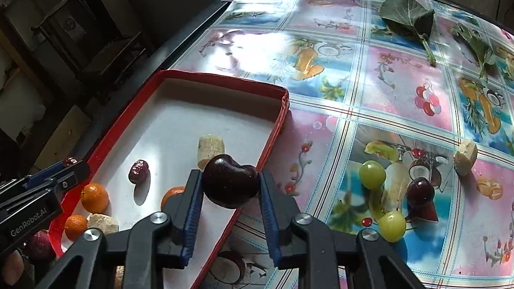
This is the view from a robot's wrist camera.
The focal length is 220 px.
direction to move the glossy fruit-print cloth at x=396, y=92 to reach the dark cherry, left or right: left
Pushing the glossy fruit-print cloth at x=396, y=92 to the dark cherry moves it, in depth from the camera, closer
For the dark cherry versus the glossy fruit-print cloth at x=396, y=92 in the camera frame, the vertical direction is down.
